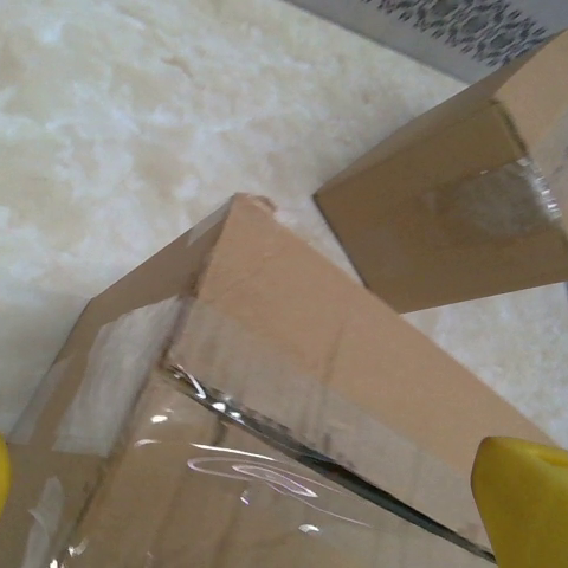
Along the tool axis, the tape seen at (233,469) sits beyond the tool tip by three centimetres.
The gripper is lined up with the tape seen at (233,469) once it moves zero centimetres to the left and three centimetres down.
